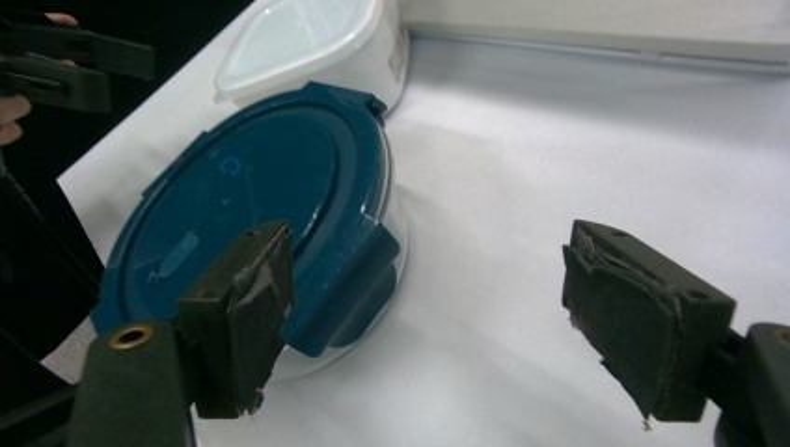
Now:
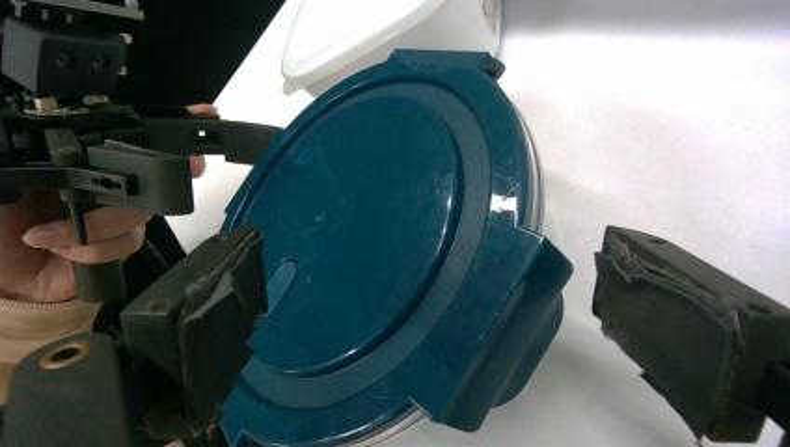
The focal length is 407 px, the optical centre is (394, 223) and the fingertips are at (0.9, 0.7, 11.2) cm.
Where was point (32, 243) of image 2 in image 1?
out of view
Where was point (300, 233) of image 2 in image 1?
[207, 212]
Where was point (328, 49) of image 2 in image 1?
[258, 71]
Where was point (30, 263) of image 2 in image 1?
out of view
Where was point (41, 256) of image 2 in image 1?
out of view
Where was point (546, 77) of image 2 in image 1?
[431, 123]
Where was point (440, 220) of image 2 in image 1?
[314, 209]
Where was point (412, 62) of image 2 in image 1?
[319, 92]
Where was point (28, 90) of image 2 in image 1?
out of view
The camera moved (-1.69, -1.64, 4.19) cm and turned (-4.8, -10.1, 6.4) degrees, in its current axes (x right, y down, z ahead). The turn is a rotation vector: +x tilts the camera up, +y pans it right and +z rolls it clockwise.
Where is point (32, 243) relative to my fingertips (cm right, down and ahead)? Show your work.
Match in image 1: out of view, so can't triangulate
Depth ≈ 20.2 cm
Right of the camera ≈ -18.2 cm
Down from the camera ≈ 1.0 cm
Offset = (right, down, depth) - fingertips = (-18.2, 1.0, 20.2) - (0.9, 0.7, 11.2) = (-19.1, 0.3, 9.0) cm
Between the fingers? no
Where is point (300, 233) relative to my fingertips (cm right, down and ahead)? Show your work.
Match in image 1: (207, 212)
Lens distortion: small
Corrected for the turn = (207, 212) rotated by (4.8, 10.1, -6.4) degrees = (286, 195)
Parallax in y = 195 - 233 = -38 px
Pixels from centre = 195 - 223 = -28 px
Depth = (focal length × move down - pixels from centre × move ahead) / parallax = (407 × (-1.64) - (-28) × 4.19) / (-38) = (-667.48 - (-117.32)) / (-38) = -550.16 / (-38) = 14.5 cm
Right of the camera = (x - centre x) × depth / focal length = (300 - 394) × 14.5 / 407 = -3.3 cm
Down from the camera = (y - centre y) × depth / focal length = (233 - 223) × 14.5 / 407 = 0.4 cm
Offset = (right, down, depth) - fingertips = (-3.3, 0.4, 14.5) - (0.9, 0.7, 11.2) = (-4.2, -0.3, 3.3) cm
Between the fingers? no
